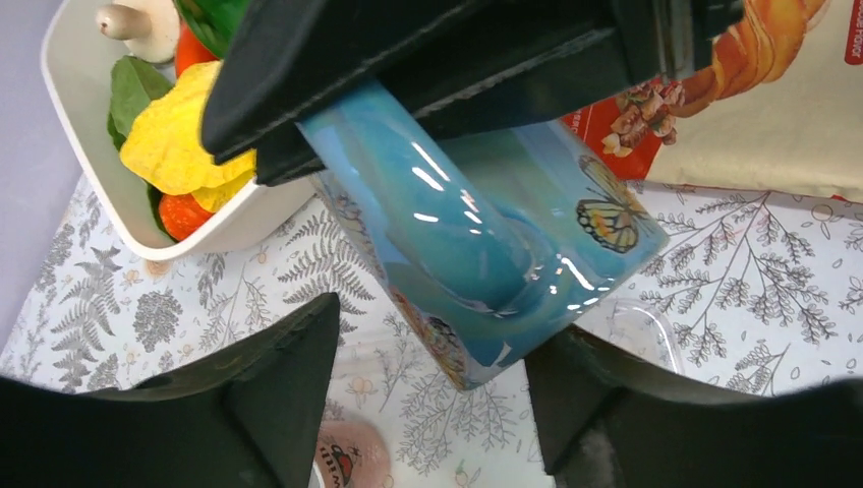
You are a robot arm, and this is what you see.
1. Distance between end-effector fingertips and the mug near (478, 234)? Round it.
8 centimeters
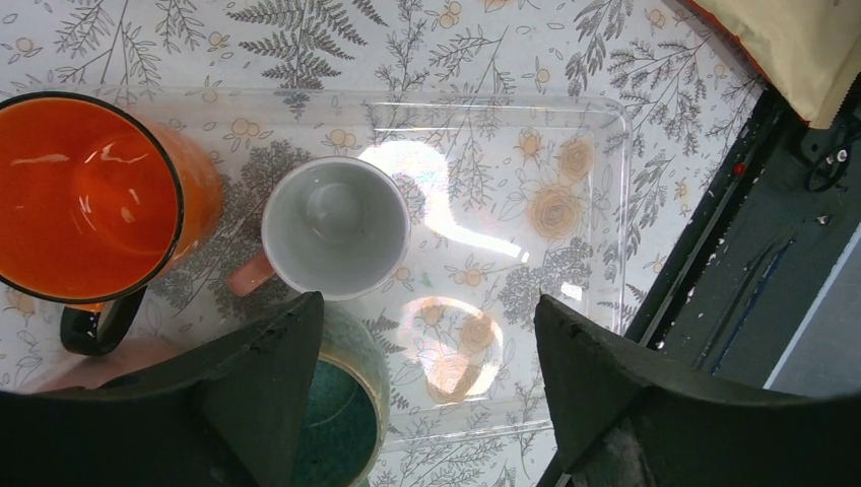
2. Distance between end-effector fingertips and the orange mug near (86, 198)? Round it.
23 centimeters
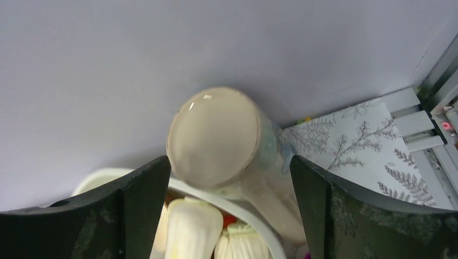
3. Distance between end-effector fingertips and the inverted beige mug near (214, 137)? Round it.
2 centimeters
